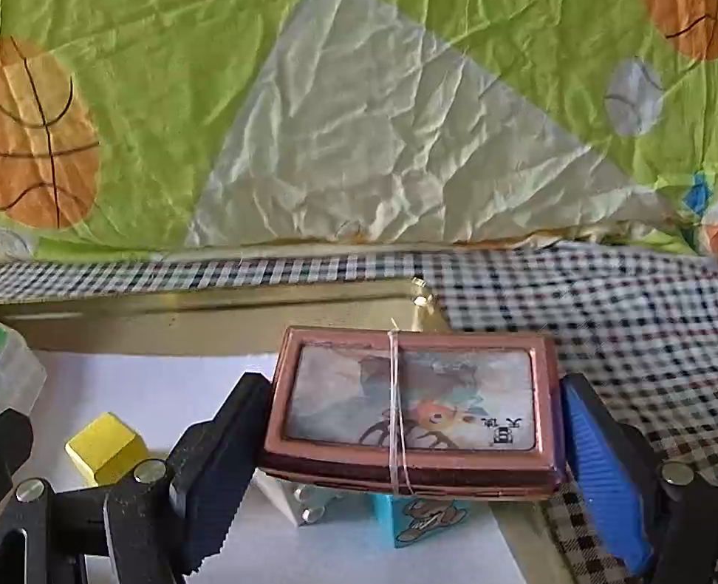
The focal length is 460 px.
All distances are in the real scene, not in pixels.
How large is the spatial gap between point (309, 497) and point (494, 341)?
9.2 cm

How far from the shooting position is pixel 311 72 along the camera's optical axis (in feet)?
0.899

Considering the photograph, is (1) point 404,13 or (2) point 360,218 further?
(2) point 360,218

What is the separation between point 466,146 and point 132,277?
28.4 centimetres

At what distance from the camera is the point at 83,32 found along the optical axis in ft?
0.767

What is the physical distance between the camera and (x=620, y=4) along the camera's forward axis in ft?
0.840

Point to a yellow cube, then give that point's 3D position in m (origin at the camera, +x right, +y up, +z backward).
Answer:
[105, 449], at (-0.107, -0.066, -0.160)

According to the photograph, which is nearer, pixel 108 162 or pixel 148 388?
pixel 148 388

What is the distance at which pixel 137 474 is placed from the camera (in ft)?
0.251

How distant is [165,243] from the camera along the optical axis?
33.6 centimetres

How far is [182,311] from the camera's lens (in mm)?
237

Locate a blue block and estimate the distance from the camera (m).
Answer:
(425, 519), 0.148 m

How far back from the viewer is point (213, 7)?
0.242 meters

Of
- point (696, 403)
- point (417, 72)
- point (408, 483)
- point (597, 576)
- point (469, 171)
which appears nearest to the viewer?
point (408, 483)

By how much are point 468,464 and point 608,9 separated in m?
0.344

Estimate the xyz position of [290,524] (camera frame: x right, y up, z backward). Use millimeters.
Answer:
(-29, -94, -166)

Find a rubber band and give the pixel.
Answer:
[394,409]

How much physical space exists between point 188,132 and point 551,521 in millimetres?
311

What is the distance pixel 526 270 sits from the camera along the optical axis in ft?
1.082

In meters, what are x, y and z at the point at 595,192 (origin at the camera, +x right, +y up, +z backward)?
(0.196, 0.081, -0.335)
